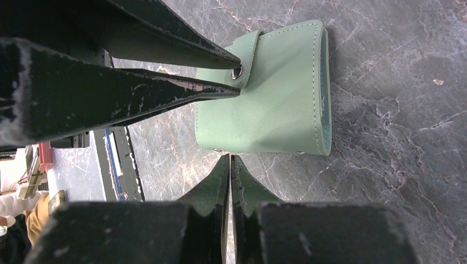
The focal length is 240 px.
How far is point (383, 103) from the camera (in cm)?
12.1
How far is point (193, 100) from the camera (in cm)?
12.0
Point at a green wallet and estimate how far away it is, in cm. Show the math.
Position in the image: (273, 120)
Opposite edges: (263, 33), (263, 152)
Span in the image = 152 - 33 = 119 px
Actual span ≈ 7.7 cm
Distance = focal length · actual span / span in the image = 240 · 7.7 / 119 = 15.5 cm
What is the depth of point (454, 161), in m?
0.10
